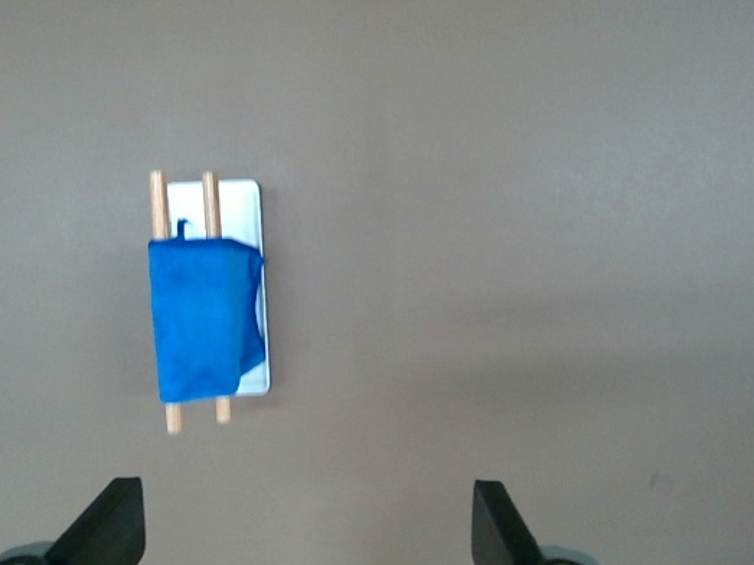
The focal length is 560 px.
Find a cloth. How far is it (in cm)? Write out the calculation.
Pixel: (205, 281)
Edge pixels: (204, 239), (215, 395)
Size in the image = sqrt((215 - 204)^2 + (395 - 239)^2) = 156 px
Actual size: about 14.5 cm
Depth = focal length * actual size / size in the image = 560 * 14.5 / 156 = 52.1 cm
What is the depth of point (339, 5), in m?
0.596
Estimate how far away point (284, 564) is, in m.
0.657
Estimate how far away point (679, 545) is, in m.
0.650
